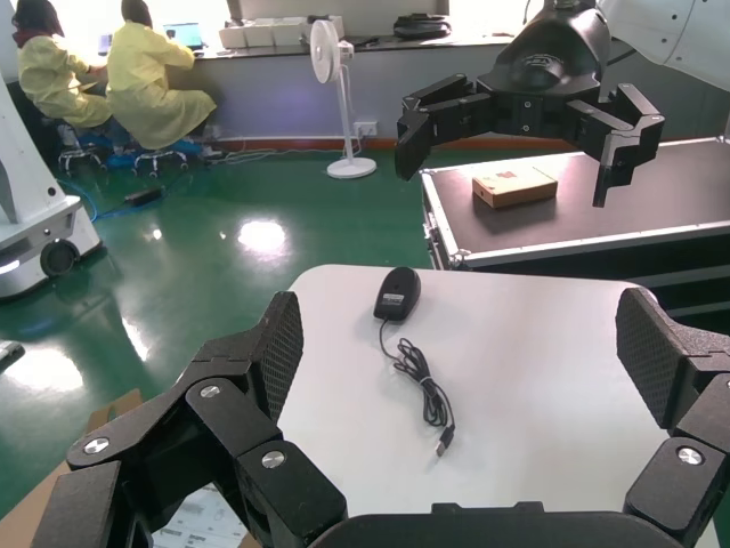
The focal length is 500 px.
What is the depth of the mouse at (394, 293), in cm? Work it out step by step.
Physical span ≈ 6.0 cm
Edges: (381, 289), (417, 301)
Span in the image = √((417 - 381)² + (301 - 289)²) = 38 px
Distance from the camera = focal length · physical span / span in the image = 500 · 6.0 / 38 = 78.9 cm
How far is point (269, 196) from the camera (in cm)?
314.4
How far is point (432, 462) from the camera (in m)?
0.522
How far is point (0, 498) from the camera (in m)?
1.419
